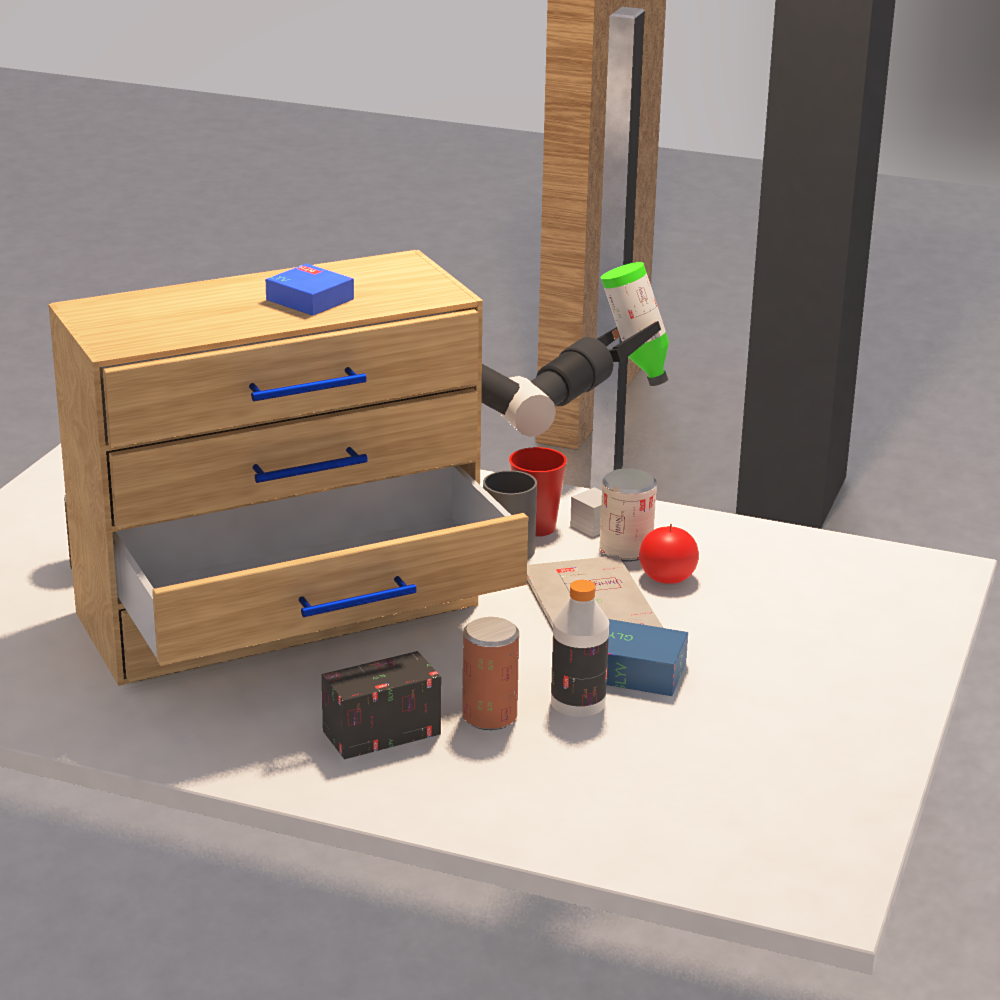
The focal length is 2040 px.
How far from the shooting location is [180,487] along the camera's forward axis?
240.5cm

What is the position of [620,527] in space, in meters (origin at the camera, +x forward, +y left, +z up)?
(2.777, -0.164, -0.037)

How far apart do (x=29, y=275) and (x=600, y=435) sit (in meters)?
2.507

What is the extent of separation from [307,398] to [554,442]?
2520 mm

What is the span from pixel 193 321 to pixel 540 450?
2.087 feet

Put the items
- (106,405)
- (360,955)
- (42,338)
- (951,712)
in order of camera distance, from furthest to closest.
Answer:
1. (42,338)
2. (360,955)
3. (951,712)
4. (106,405)

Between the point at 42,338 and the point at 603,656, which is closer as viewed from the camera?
the point at 603,656

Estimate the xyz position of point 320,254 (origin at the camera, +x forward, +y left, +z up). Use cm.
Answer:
(610.5, 53.7, 73.4)

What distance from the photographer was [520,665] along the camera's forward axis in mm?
2554

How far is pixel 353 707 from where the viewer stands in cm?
233.5

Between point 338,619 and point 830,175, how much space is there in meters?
2.159

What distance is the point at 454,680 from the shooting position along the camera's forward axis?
252.0cm

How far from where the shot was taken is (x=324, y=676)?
2371 mm

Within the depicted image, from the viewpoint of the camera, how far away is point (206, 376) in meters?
2.360

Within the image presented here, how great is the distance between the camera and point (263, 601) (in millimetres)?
2346

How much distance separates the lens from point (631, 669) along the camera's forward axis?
2.495m

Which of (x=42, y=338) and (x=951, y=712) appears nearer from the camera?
(x=951, y=712)
